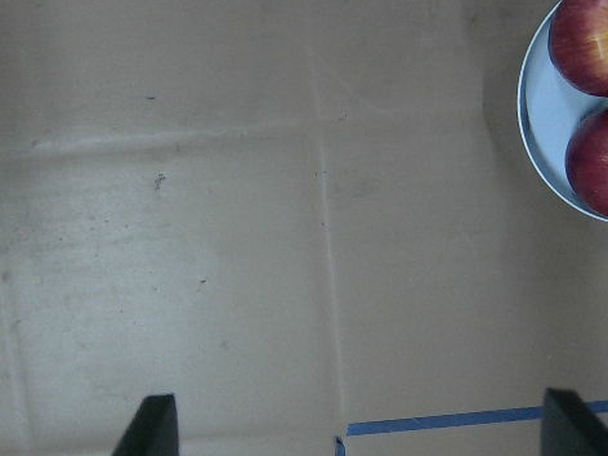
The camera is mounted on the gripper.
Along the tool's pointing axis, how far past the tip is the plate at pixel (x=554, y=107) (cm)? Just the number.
28.0
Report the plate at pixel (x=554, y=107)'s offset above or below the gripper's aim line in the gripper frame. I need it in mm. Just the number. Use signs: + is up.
+93
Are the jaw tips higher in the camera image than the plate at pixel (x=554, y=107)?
no
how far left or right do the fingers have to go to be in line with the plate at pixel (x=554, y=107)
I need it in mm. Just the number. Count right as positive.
+163
